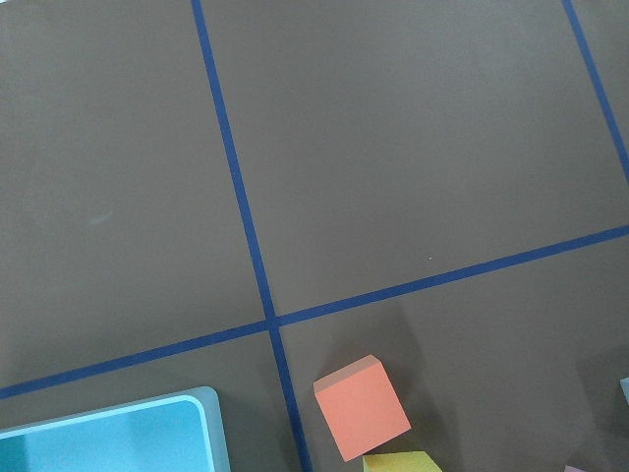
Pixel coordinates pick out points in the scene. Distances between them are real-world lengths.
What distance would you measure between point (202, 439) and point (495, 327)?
30.5 centimetres

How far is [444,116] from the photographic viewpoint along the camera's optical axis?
1.593 feet

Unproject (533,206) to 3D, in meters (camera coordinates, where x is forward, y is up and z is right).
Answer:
(0.475, 0.032, 0.227)

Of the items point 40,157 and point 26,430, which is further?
point 40,157

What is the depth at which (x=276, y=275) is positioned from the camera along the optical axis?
45.7 cm

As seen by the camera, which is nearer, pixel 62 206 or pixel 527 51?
pixel 62 206

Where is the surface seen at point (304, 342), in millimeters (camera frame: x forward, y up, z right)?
(448, -103, -10)

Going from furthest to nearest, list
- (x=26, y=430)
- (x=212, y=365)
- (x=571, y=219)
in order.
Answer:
(x=571, y=219)
(x=212, y=365)
(x=26, y=430)

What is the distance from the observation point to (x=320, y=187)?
471 millimetres

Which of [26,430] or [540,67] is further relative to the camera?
[540,67]

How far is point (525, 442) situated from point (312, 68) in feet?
1.427

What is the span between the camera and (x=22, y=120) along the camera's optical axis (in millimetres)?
471

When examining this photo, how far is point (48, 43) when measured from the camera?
1.587 feet

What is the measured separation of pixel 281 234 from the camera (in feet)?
1.519

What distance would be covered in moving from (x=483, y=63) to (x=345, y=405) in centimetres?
38.3

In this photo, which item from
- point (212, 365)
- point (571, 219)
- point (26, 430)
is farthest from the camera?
point (571, 219)

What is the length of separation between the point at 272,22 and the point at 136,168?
0.215 m

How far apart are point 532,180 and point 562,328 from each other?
0.155m

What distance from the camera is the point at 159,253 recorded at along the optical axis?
1.497 feet

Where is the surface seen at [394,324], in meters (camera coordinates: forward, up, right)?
(0.453, -0.086, 0.080)

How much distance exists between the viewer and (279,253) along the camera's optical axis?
46.0 cm

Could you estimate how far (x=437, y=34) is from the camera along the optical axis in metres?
0.499

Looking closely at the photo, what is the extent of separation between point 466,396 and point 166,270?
0.320 meters
